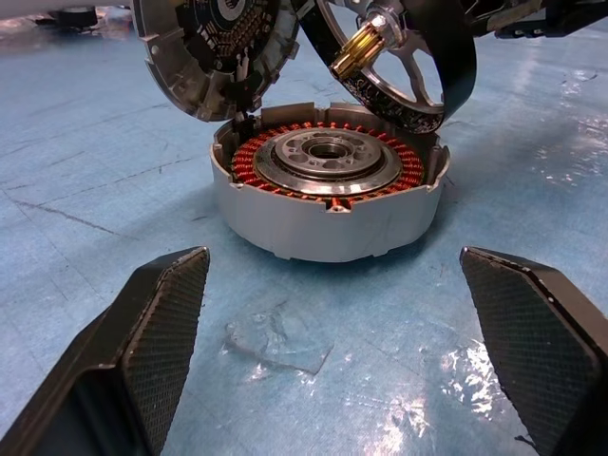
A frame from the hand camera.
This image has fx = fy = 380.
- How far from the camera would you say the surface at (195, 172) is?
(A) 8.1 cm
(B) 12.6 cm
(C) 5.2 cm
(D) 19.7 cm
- D
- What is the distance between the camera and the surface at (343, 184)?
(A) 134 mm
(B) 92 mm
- A
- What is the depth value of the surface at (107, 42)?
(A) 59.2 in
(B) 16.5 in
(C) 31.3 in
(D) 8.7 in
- B
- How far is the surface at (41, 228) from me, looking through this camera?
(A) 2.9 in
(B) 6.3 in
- B
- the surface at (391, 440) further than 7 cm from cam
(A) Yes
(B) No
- A
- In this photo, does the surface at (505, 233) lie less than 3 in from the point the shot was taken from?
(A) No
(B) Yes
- A
